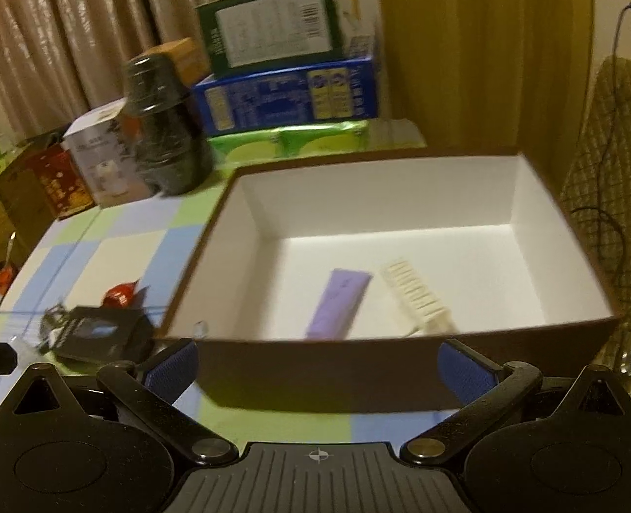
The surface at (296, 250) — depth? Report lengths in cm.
46.9 cm

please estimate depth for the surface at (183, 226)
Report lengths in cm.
56.3 cm

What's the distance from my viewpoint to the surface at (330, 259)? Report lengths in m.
0.449 m

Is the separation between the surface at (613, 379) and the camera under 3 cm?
no

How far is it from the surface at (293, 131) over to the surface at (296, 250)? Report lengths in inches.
7.6 in

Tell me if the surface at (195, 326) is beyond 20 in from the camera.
no

